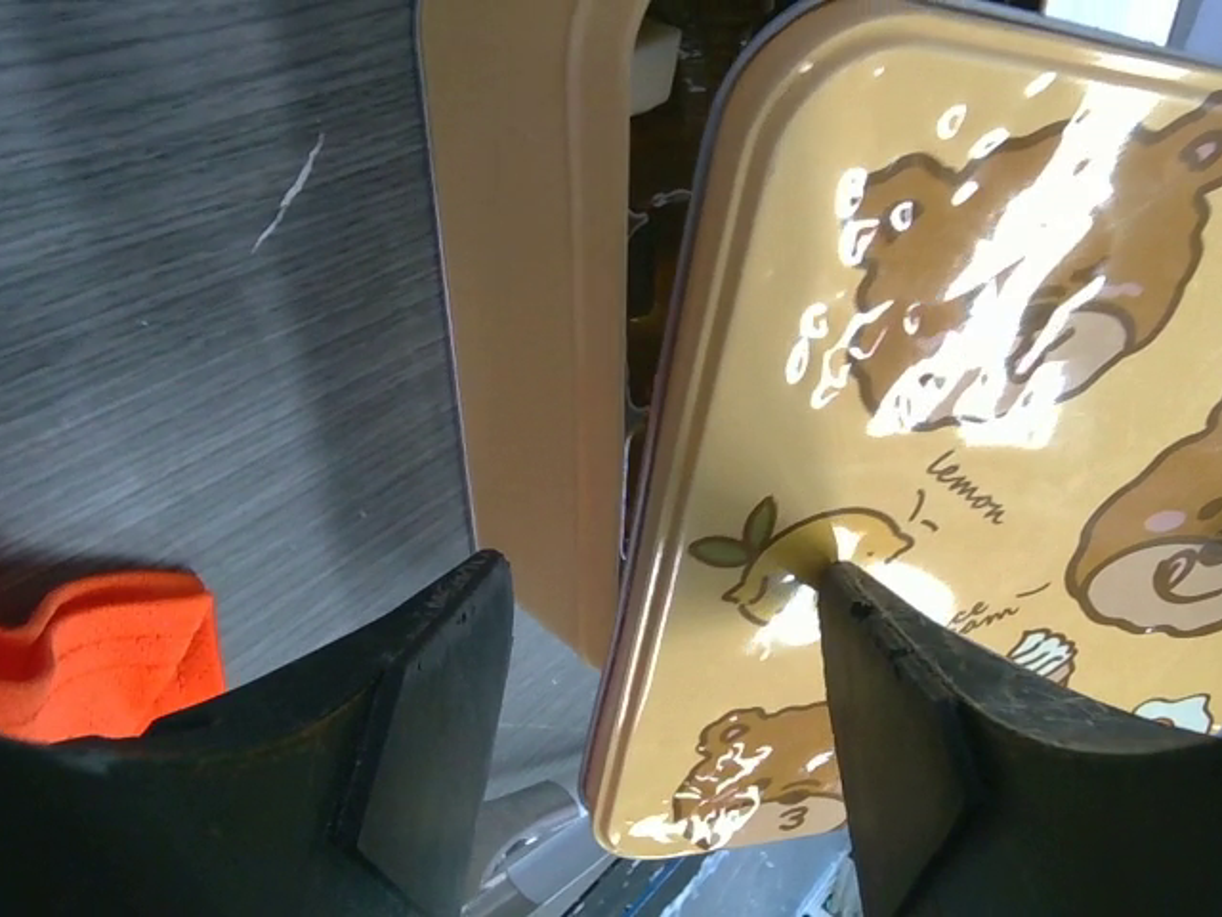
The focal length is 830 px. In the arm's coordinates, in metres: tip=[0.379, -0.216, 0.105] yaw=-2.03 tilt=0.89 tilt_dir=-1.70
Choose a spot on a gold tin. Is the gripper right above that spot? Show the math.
Gold tin: pixel (1077, 352)
Spot straight below the gripper: (662, 562)
Offset right in the picture ≈ 0.047 m
Offset up in the picture ≈ 0.040 m
Picture right, in the arm's axes = (cos(yaw), sin(yaw)) = (cos(-2.03), sin(-2.03)) = (-0.443, -0.896)
Picture up, in the arm's axes = (-sin(yaw), cos(yaw)) = (0.896, -0.443)
Move = offset right × picture right + offset up × picture up = 0.047 × (-0.443, -0.896) + 0.040 × (0.896, -0.443) = (0.015, -0.060) m
New position = tip + move = (0.379, -0.216) + (0.015, -0.060) = (0.394, -0.276) m
Distance to move = √(0.015² + (-0.060)²) = 0.062 m
Lined up (within 0.02 m)? 0.062 ≥ 0.02, so no
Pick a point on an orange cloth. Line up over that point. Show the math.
Orange cloth: pixel (111, 660)
Spot straight below the gripper: (662, 562)
Offset right in the picture ≈ -0.073 m
Offset up in the picture ≈ -0.019 m
Picture right, in the arm's axes = (cos(yaw), sin(yaw)) = (cos(-2.03), sin(-2.03)) = (-0.443, -0.896)
Picture up, in the arm's axes = (-sin(yaw), cos(yaw)) = (0.896, -0.443)
Move = offset right × picture right + offset up × picture up = -0.073 × (-0.443, -0.896) + (-0.019) × (0.896, -0.443) = (0.015, 0.074) m
New position = tip + move = (0.379, -0.216) + (0.015, 0.074) = (0.394, -0.142) m
Distance to move = √(0.015² + 0.074²) = 0.076 m
Already lined up (within 0.02 m)? 0.076 ≥ 0.02, so no
